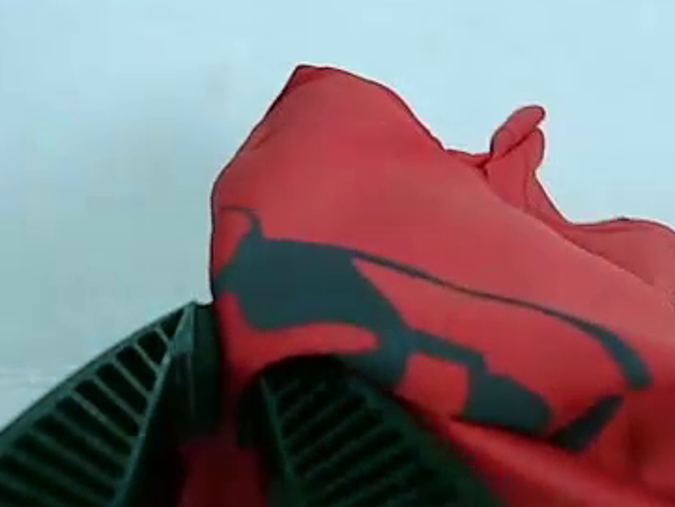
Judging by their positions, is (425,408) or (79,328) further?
(79,328)

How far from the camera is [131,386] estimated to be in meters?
0.112

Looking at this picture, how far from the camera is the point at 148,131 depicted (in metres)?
0.423

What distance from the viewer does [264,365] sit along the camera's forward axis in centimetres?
12.2

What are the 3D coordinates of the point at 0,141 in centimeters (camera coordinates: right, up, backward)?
(-18.2, 6.0, -44.2)

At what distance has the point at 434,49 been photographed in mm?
400

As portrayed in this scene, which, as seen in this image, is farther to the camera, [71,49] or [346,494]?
[71,49]

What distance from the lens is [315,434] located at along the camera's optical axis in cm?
10.6

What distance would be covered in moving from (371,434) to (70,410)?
0.038m

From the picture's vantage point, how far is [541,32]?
390 mm

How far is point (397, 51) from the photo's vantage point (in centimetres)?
40.4

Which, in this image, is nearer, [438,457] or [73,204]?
[438,457]

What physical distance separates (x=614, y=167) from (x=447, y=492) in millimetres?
297

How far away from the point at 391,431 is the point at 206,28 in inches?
14.33

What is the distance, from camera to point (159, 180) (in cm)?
41.3

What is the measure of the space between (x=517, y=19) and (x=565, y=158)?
0.073 metres

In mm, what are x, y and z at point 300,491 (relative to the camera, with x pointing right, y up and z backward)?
(-4, -26, -96)

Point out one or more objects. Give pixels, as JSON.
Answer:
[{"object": "shirt", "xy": [451, 324]}]
